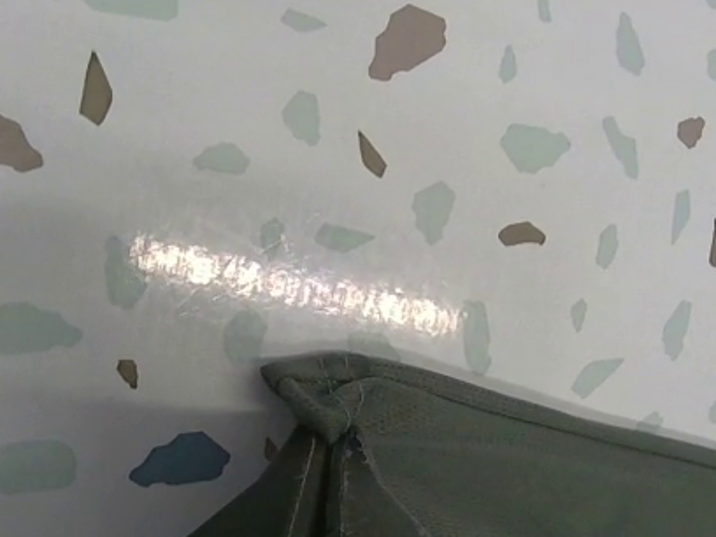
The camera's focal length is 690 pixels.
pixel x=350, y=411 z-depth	151 millimeters.
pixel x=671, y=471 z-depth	198 millimeters.
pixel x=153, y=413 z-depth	136 millimeters.
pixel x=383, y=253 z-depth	156 millimeters.
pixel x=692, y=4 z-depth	192 millimeters.
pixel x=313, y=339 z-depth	150 millimeters.
